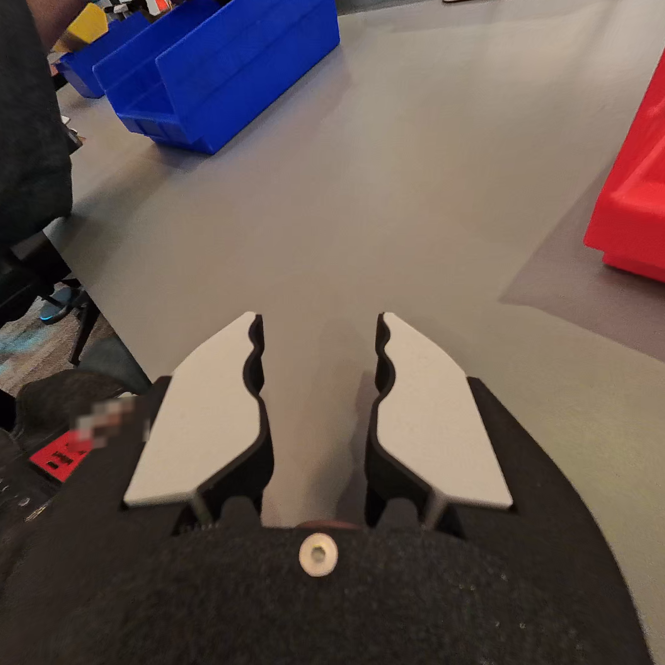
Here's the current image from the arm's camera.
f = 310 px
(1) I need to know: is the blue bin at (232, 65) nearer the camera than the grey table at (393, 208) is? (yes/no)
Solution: no
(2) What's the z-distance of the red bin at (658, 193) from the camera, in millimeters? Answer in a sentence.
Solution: From where the picture was taken, the red bin at (658, 193) is about 120 mm away.
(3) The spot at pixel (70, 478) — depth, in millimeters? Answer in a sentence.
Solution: The distance from the camera to the spot at pixel (70, 478) is 62 mm.
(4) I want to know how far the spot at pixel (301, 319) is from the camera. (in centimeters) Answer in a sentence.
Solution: Along the camera's viewing axis, the spot at pixel (301, 319) is 21.1 cm out.
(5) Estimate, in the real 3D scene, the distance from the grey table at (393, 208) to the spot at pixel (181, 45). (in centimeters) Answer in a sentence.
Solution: distance from the grey table at (393, 208) to the spot at pixel (181, 45) is roughly 29.4 cm
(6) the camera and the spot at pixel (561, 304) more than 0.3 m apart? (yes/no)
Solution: no
